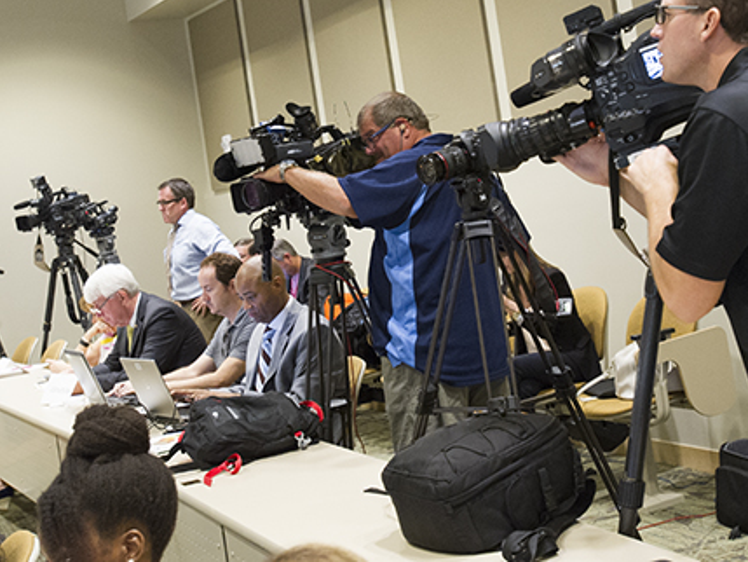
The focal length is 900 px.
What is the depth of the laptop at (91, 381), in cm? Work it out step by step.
Endpoints: (69, 349), (101, 405)
Physical size: about 22.3 cm
Apparent size = sqrt((101 - 69)^2 + (405 - 349)^2) = 64 px
Depth = focal length * physical size / apparent size = 900 * 22.3 / 64 = 313.6 cm
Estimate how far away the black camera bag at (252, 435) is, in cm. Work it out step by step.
Endpoints: (178, 439), (321, 427)
Physical size: about 36.4 cm
Apparent size = sqrt((321 - 178)^2 + (439 - 427)^2) = 144 px
Depth = focal length * physical size / apparent size = 900 * 36.4 / 144 = 227.5 cm
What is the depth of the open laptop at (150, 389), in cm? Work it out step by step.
Endpoints: (136, 358), (166, 421)
Physical size: about 21.9 cm
Apparent size = sqrt((166 - 136)^2 + (421 - 358)^2) = 70 px
Depth = focal length * physical size / apparent size = 900 * 21.9 / 70 = 281.6 cm
